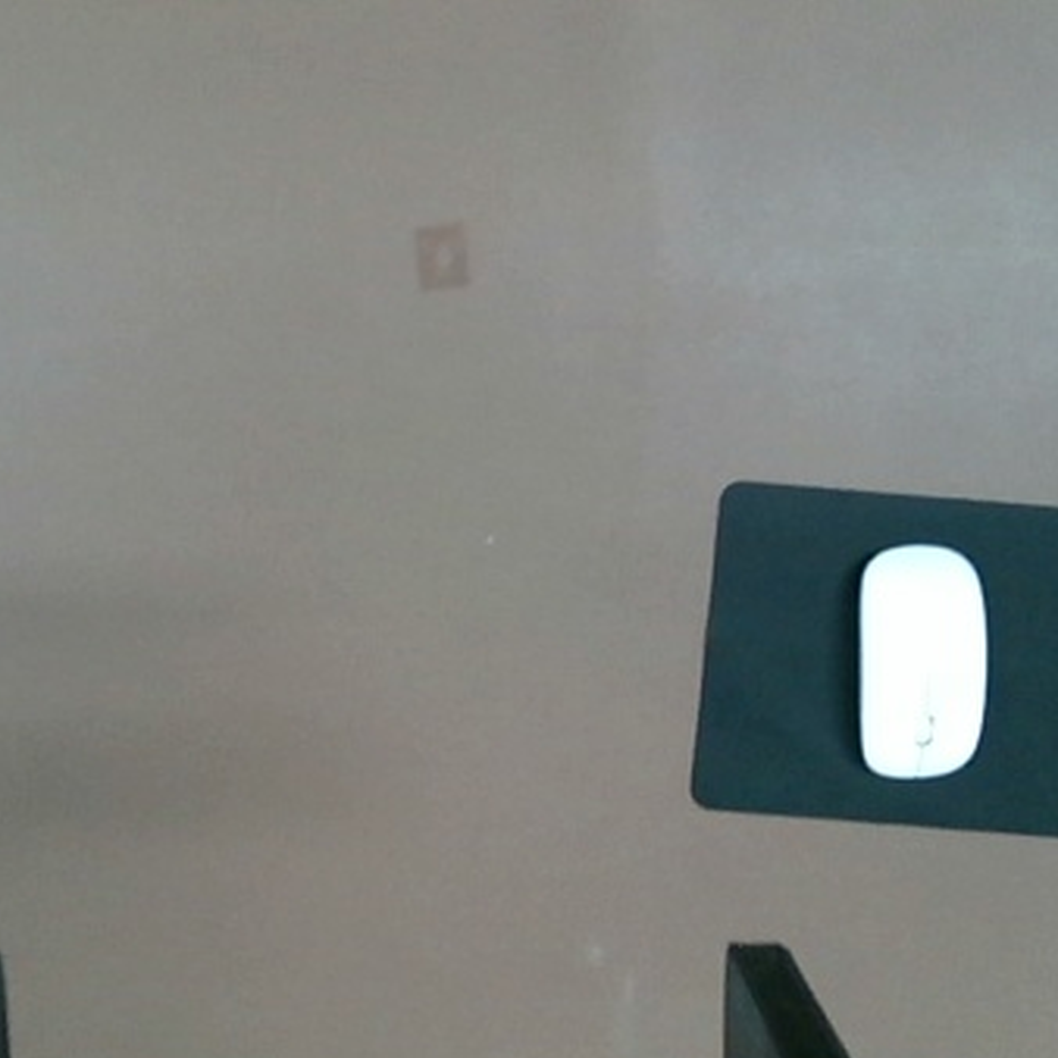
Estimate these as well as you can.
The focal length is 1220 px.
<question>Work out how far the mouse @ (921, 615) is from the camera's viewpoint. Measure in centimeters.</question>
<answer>Approximately 57.0 cm.</answer>
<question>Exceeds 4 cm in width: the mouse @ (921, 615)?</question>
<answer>Yes</answer>
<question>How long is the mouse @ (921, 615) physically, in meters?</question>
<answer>Probably 0.111 m.</answer>
